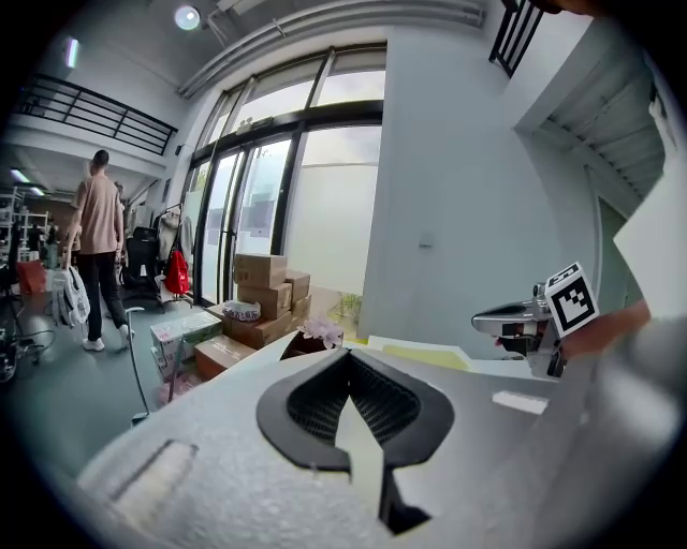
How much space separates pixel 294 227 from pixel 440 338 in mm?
1584

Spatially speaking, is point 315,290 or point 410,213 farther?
point 315,290

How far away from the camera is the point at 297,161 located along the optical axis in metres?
1.483

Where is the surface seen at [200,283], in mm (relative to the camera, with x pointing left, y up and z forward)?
(2240, -192, 2035)

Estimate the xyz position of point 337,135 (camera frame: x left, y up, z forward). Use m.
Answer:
(0.070, 1.438, 1.418)

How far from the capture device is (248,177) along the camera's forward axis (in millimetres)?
1709

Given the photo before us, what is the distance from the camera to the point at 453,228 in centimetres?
92.7

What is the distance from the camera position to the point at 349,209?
1.411 meters

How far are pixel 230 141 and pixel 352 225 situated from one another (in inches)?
91.90

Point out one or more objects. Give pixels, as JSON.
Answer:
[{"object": "sheet", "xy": [363, 450]}]

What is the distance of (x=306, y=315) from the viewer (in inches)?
50.08

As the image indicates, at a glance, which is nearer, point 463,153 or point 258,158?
point 463,153

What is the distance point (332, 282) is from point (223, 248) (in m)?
1.505

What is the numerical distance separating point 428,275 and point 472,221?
1.573 feet

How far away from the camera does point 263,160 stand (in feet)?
5.420

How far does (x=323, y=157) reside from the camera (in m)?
1.465

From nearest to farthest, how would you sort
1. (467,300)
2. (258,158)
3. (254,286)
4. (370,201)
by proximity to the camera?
1. (254,286)
2. (467,300)
3. (370,201)
4. (258,158)

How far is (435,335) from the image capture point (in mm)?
982
